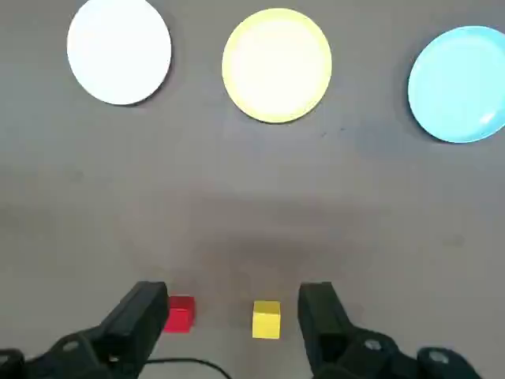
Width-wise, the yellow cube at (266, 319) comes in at 5cm.
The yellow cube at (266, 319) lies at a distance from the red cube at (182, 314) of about 15cm.
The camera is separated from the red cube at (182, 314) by 55cm.
